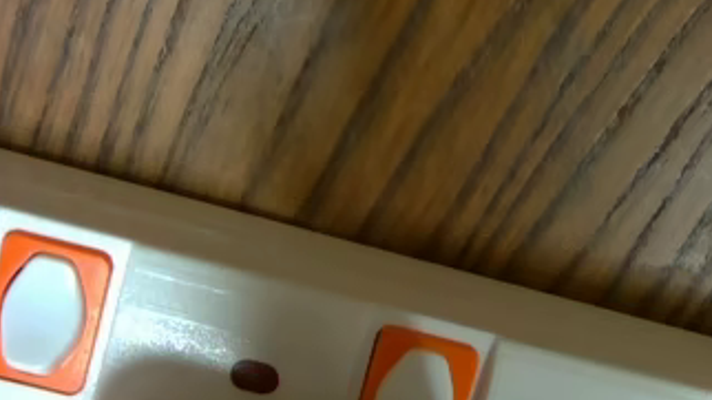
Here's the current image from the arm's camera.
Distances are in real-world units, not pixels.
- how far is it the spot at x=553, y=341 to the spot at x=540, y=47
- approx. 4.5 centimeters
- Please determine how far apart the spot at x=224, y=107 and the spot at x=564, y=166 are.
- approx. 5.5 centimeters
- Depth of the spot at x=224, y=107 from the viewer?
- approx. 11.7 centimeters
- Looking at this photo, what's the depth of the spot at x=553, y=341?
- approx. 10.7 centimeters
